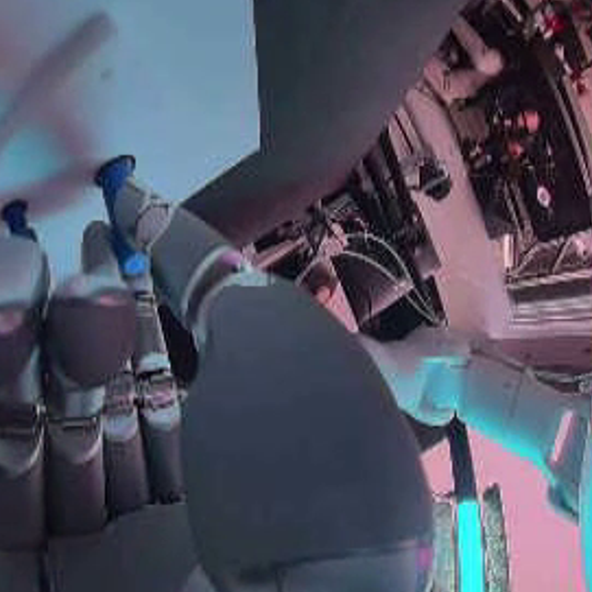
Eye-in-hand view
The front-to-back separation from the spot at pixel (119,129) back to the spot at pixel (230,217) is 9 inches.
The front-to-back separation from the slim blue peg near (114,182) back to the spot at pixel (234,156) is 4 inches.
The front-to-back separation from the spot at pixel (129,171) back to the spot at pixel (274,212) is 14 inches.
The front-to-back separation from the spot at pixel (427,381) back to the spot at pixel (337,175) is 3 inches.
